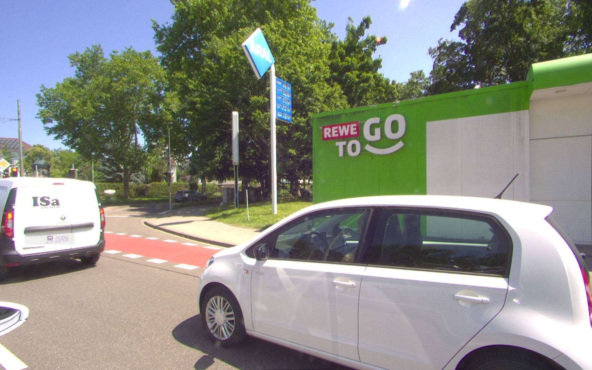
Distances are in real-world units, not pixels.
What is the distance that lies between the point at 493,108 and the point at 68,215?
31.9 ft

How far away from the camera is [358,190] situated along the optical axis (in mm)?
9472

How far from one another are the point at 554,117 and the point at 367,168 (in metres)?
4.55

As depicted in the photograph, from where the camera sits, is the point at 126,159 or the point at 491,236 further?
the point at 126,159

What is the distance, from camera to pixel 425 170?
8.40 m

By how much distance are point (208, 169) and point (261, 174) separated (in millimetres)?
6857

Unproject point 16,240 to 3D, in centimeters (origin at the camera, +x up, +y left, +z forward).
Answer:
(-82, 473, 511)

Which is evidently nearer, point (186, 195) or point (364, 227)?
point (364, 227)

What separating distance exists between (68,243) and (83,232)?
295 millimetres

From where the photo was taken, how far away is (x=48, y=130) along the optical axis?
125ft

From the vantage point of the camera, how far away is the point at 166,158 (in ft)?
213

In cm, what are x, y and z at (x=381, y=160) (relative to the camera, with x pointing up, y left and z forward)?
(88, -254, 906)

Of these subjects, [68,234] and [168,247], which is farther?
[168,247]

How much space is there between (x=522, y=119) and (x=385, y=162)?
11.0 ft

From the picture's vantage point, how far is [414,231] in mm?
2664

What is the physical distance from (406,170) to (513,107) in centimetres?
285

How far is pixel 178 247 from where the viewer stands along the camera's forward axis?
27.8ft

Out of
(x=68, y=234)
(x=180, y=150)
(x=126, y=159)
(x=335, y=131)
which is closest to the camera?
(x=68, y=234)

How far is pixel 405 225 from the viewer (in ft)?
8.38

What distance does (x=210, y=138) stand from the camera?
69.9 feet

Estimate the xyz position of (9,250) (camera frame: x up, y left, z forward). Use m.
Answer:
(-0.96, 4.79, 5.06)

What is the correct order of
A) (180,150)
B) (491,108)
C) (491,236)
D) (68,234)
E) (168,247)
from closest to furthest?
(491,236) → (68,234) → (491,108) → (168,247) → (180,150)

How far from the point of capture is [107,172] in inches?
2300
